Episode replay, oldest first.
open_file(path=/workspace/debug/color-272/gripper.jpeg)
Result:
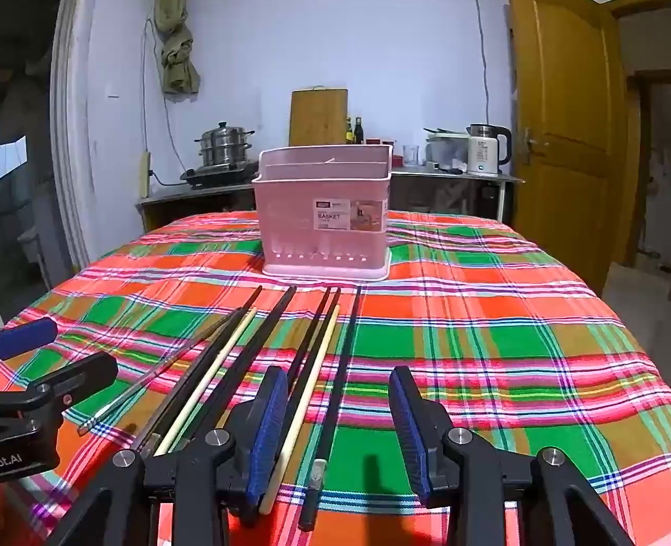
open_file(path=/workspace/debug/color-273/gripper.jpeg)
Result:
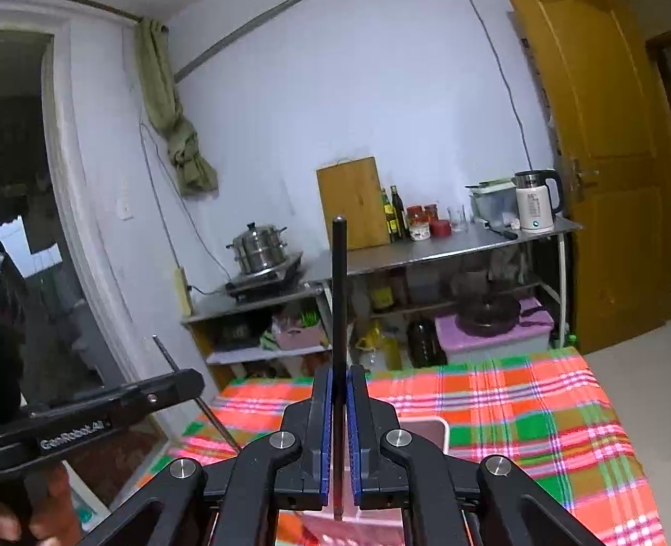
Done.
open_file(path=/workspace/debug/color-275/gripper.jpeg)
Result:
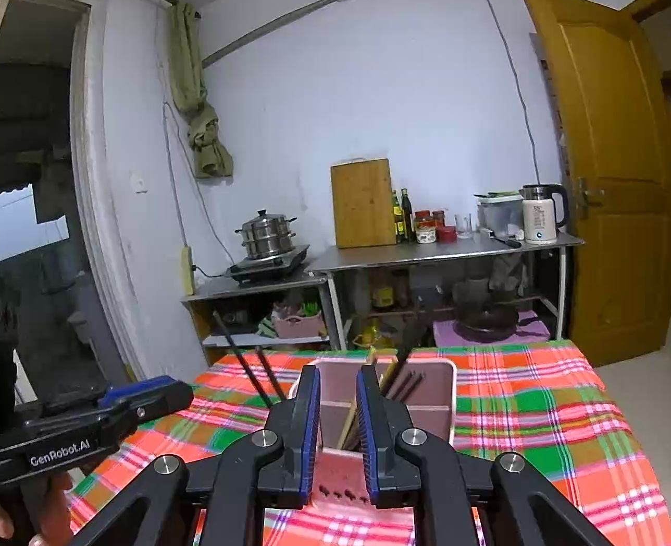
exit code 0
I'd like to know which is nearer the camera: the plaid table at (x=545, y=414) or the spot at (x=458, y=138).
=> the plaid table at (x=545, y=414)
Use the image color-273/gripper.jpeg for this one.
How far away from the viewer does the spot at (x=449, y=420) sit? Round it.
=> about 42 centimeters
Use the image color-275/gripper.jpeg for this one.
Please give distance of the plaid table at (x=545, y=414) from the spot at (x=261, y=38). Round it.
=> about 211 centimeters
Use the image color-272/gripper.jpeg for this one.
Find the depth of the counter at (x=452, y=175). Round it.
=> about 127 centimeters
